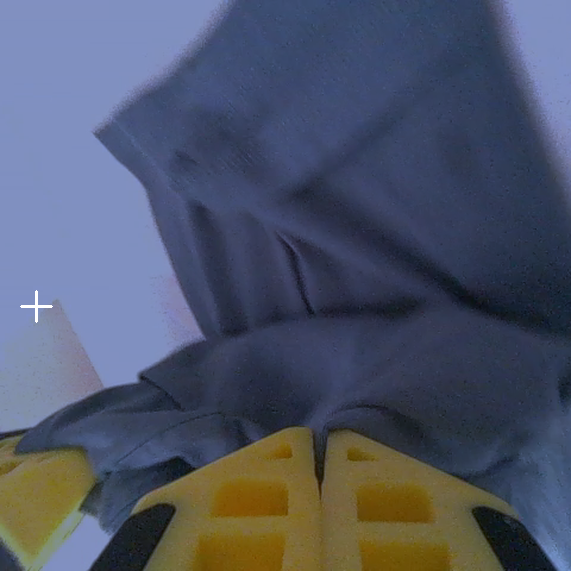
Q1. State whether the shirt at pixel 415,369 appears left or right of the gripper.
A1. right

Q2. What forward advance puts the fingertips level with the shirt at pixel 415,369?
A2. 3.4 cm

